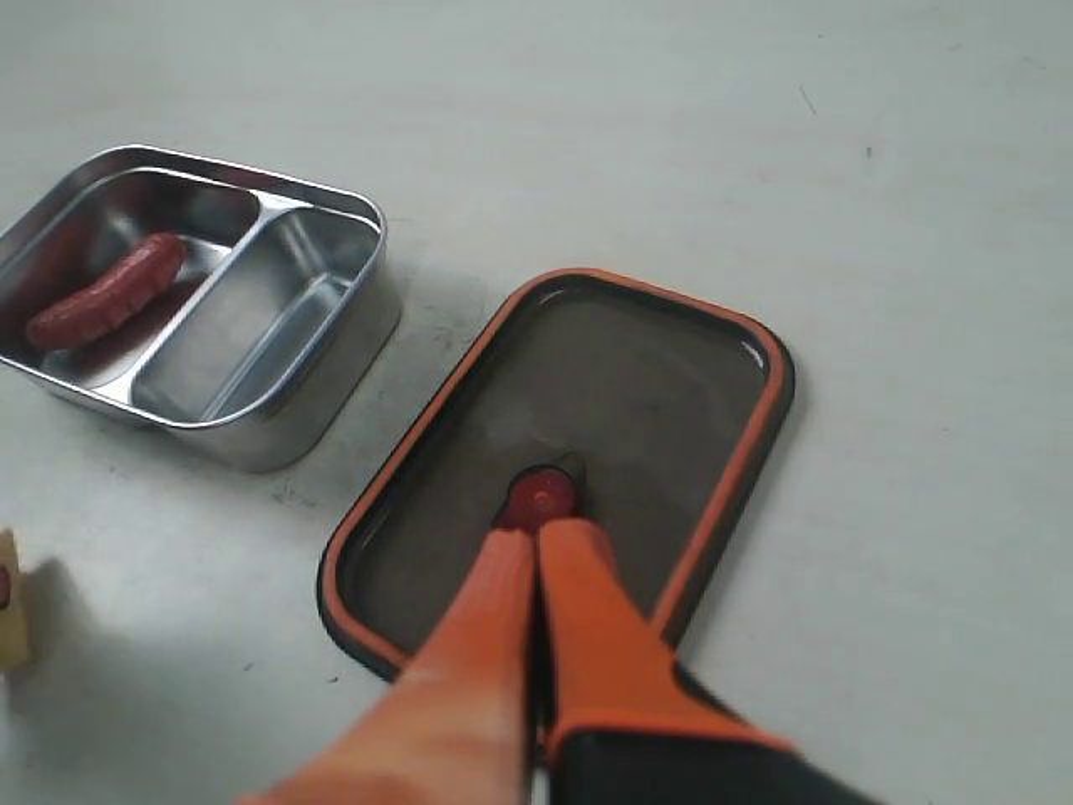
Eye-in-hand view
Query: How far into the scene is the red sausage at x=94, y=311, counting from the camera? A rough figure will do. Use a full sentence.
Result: The depth of the red sausage at x=94, y=311 is 47 centimeters.
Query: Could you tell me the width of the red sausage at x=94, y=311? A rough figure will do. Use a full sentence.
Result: The width across the red sausage at x=94, y=311 works out to 3 centimeters.
